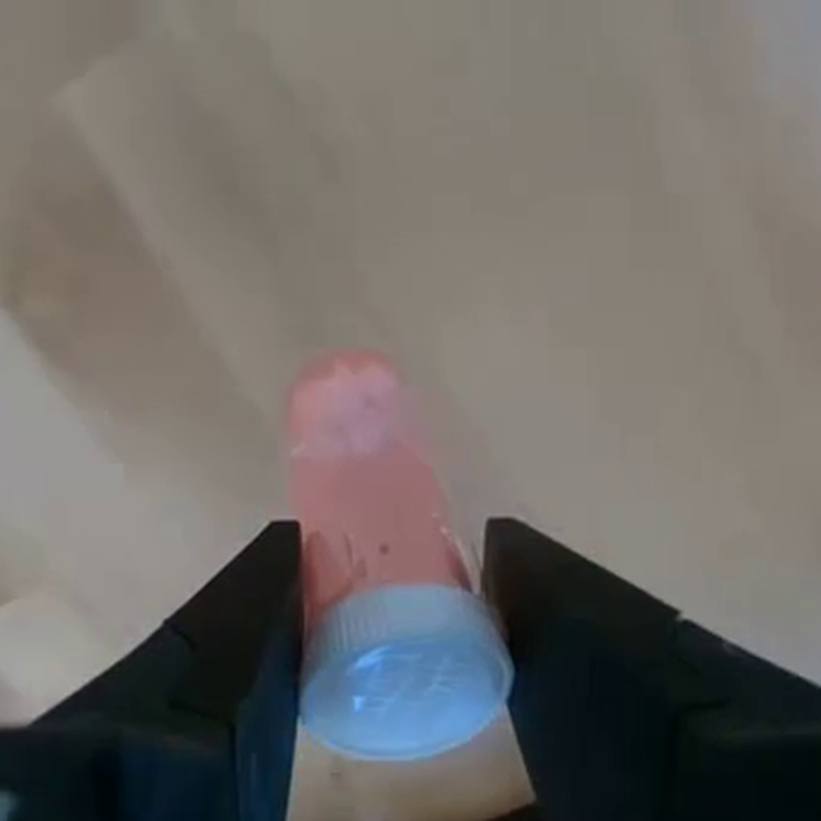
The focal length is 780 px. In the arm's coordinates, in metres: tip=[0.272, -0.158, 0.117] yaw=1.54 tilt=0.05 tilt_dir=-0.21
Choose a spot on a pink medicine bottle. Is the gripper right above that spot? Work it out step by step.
Pink medicine bottle: at (360, 484)
Where the gripper would land: (389, 563)
Gap right in the image ≈ -0.004 m
Gap up in the image ≈ 0.010 m
Image right, in the arm's axes = (cos(yaw), sin(yaw)) = (cos(1.54), sin(1.54)) = (0.031, 1.000)
Image up, in the arm's axes = (-sin(yaw), cos(yaw)) = (-1.000, 0.031)
Move = gap right · image right + gap up · image up = -0.004 · (0.031, 1.000) + 0.010 · (-1.000, 0.031) = (-0.010, -0.004) m
Goal = tip + move = (0.272, -0.158) + (-0.010, -0.004) = (0.262, -0.162) m
Length of the move = √((-0.010)² + (-0.004)²) = 0.011 m
Lined up (within 0.02 m)? 0.011 < 0.02, so yes
